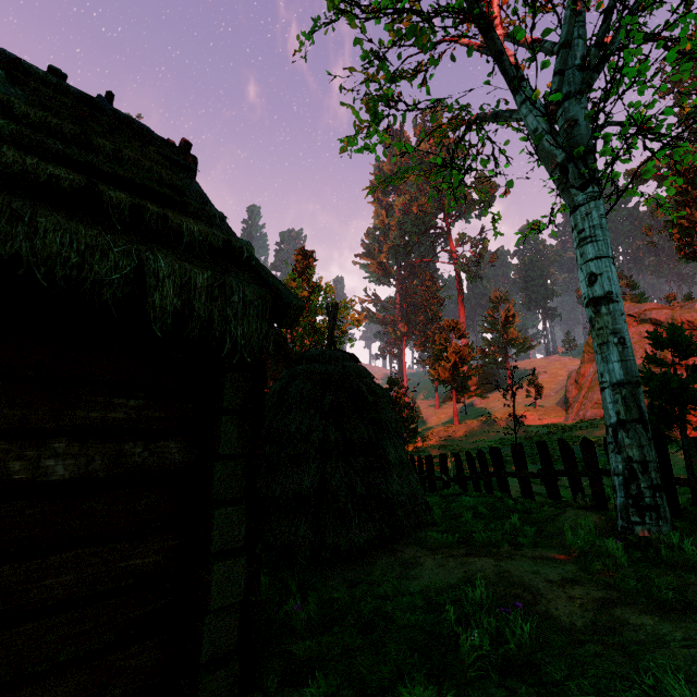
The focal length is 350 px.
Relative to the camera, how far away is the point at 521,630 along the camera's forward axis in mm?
2543

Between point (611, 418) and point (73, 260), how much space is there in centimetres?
710

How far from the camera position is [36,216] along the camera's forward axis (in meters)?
2.18

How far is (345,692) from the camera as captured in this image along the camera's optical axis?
8.64 ft

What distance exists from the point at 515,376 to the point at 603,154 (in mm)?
64342

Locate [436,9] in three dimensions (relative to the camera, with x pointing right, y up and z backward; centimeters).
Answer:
(166, 641, -659)

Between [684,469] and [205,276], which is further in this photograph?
[684,469]

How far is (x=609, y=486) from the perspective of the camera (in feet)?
43.2

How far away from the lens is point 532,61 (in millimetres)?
10336

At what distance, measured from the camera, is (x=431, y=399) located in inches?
2857

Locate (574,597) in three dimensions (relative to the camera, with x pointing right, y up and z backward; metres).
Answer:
(2.02, -2.23, -3.12)

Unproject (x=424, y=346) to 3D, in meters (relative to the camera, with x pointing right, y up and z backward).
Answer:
(13.70, 0.30, -63.06)

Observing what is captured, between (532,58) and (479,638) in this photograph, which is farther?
(532,58)

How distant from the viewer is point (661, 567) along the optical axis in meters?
4.20

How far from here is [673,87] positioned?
48688 millimetres

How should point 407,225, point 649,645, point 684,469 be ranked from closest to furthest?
point 649,645, point 684,469, point 407,225

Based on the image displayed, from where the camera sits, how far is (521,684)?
2326mm

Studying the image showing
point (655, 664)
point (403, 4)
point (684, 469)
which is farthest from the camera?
point (684, 469)

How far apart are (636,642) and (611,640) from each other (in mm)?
181

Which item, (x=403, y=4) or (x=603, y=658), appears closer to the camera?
(x=603, y=658)

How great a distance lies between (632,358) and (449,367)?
29.7 metres

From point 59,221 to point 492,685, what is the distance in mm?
4234

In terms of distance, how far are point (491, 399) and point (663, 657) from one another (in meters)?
53.4
